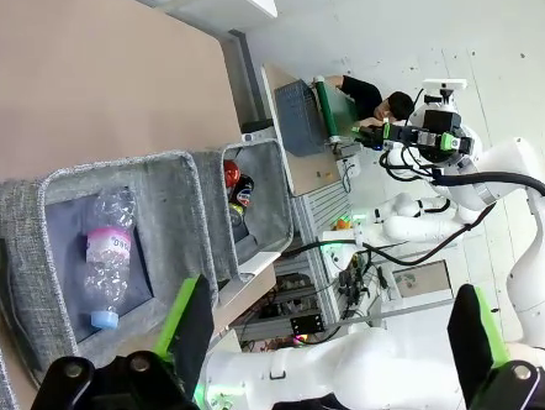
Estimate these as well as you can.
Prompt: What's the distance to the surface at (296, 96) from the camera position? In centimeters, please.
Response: Roughly 194.3 cm

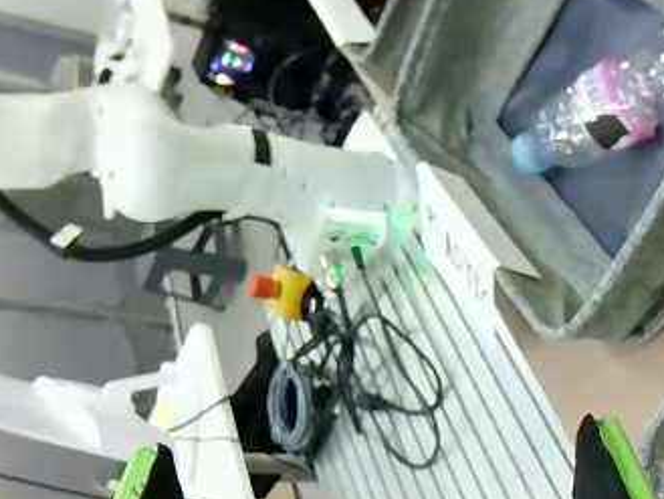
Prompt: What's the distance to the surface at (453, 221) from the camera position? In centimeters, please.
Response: Roughly 52.6 cm

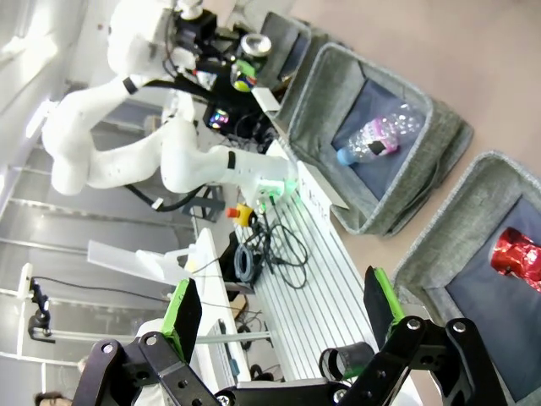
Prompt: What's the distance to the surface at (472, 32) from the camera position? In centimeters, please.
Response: Roughly 35.3 cm

